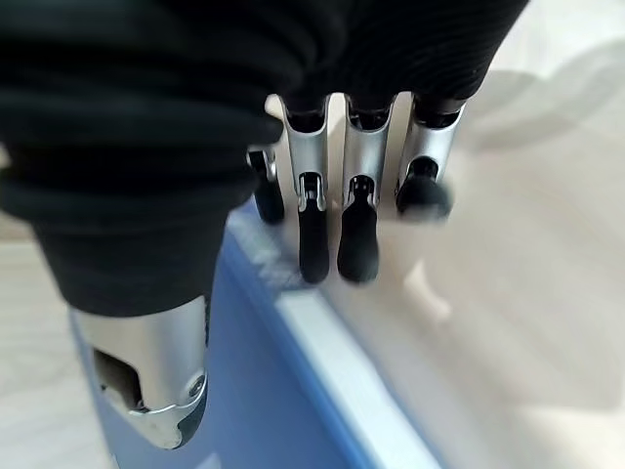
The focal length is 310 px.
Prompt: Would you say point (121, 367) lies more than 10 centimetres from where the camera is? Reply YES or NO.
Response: NO

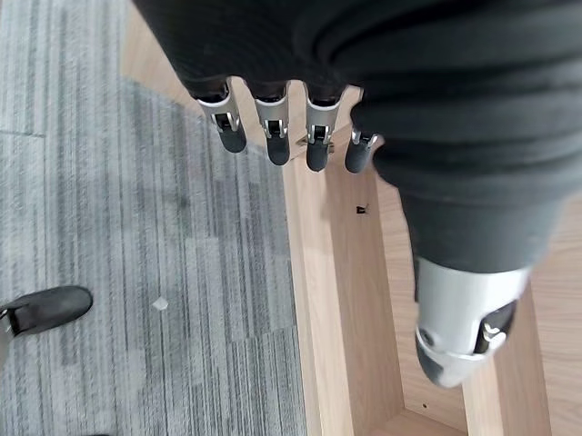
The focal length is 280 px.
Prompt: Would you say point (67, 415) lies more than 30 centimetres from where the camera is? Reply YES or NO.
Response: YES

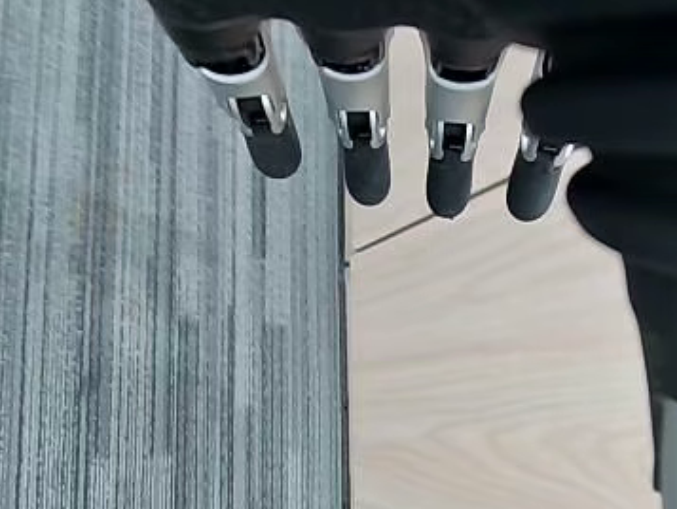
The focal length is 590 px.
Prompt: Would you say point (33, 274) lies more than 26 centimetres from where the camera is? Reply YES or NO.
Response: YES

